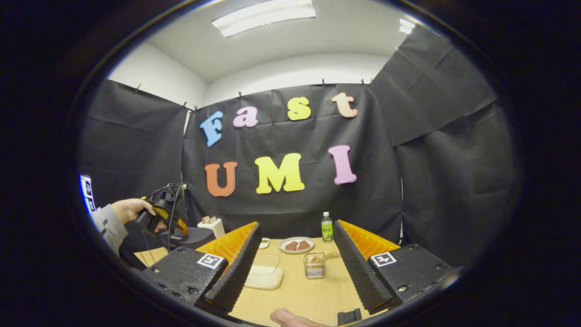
Query: How far from the camera would you say pixel (x=398, y=156) is? Reply in plain English.
Result: The depth of pixel (x=398, y=156) is 0.890 m.
Query: Estimate the camera's range to pixel (x=416, y=147). Reply in plain English.
Result: The image puts pixel (x=416, y=147) at a depth of 0.703 m.
Query: what is distance between pixel (x=192, y=94) and pixel (x=285, y=168)
Reply in plain English.
Result: Pixel (x=285, y=168) lies at a distance from pixel (x=192, y=94) of about 2.184 m.
Query: Taking depth into account, what's the distance between pixel (x=194, y=183) and pixel (x=398, y=156)? Reply in plain English.
Result: A straight line from pixel (x=194, y=183) to pixel (x=398, y=156) would be 1.673 m long.
Query: What's the camera depth reading for pixel (x=286, y=212)? Reply in plain English.
Result: The distance between the lens and pixel (x=286, y=212) is 0.978 m.
